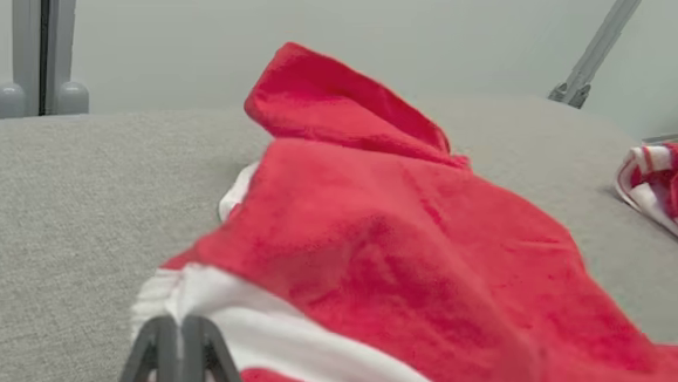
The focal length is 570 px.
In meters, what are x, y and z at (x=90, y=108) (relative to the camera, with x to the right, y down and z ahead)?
(-0.296, -0.105, 0.676)

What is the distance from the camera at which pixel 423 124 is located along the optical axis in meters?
0.317

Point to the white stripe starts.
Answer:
(192, 297)

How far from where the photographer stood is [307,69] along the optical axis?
11.46 inches

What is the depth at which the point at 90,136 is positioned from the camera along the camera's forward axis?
1.049ft

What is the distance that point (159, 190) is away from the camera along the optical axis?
11.01 inches

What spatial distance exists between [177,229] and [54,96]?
476 mm

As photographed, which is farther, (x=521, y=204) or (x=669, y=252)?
(x=669, y=252)

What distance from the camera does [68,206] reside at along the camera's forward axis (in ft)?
0.810

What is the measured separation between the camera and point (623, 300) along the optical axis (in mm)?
325

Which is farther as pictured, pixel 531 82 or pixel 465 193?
pixel 531 82

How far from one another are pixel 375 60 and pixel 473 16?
0.589ft

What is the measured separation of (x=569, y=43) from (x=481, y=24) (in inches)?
10.27

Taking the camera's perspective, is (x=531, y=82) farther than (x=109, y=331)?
Yes

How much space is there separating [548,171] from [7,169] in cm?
36.1

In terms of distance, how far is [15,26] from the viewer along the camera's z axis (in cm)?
57.1

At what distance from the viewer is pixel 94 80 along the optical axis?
65.9 cm

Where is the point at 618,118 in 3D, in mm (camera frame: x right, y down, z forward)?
(595, -146, 1485)
